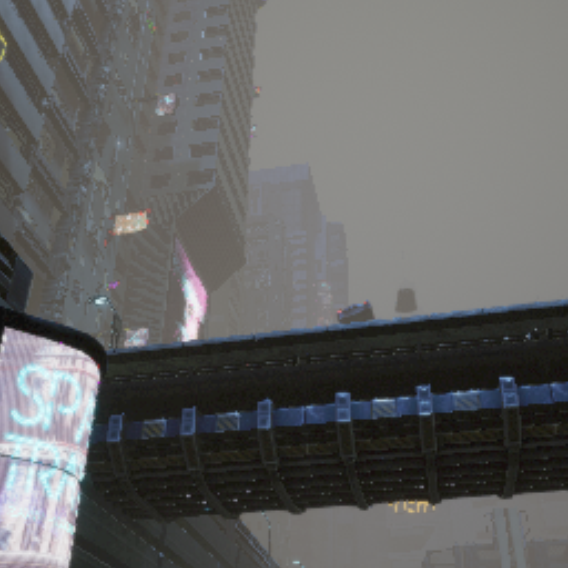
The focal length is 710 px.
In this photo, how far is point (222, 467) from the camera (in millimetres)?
12019

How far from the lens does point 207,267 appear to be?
59.6m

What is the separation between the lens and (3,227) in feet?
95.1

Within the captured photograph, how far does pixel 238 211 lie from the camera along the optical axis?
62.8 meters

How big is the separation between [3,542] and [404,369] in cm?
664

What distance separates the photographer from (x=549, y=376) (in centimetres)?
1134

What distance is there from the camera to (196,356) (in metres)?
12.5

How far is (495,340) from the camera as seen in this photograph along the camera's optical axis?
11584 mm

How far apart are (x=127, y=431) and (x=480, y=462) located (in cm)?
606

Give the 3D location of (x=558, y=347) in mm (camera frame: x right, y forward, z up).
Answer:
(4405, 11197, -1074)

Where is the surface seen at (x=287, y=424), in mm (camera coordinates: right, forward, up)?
(71, 11670, -2421)

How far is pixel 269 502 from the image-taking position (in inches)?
509

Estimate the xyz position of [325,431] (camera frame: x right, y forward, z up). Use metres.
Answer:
(0.72, 12.00, -2.61)

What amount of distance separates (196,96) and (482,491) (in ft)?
181

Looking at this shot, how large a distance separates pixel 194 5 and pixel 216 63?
943 centimetres

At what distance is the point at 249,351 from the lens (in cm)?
1235

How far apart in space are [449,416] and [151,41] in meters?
55.5
